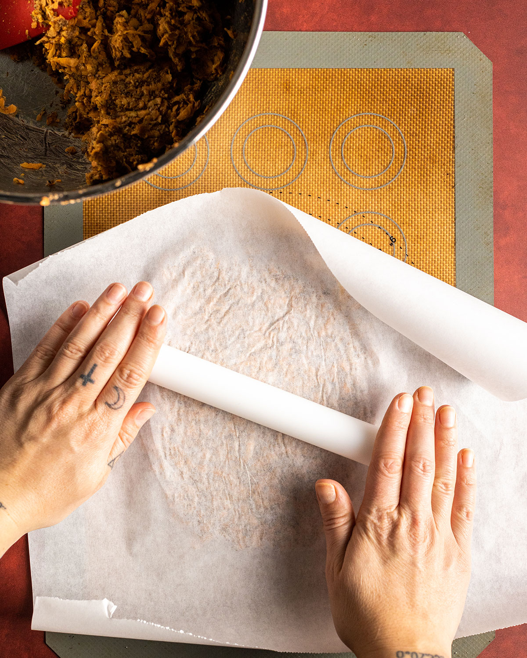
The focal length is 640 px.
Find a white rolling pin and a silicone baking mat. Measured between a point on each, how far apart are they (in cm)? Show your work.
White rolling pin: pixel (263, 404), depth ≈ 38.1 cm
Silicone baking mat: pixel (328, 158), depth ≈ 42.4 cm
Offset across the image ≈ 16.4 cm
Depth offset = 42.4 − 38.1 = 4.3 cm
Total distance = √(offset across the image² + depth offset²) = √(16.4² + 4.3²) = 17.0 cm
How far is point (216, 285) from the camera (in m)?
0.408
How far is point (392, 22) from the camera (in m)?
0.429
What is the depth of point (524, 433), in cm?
40.7
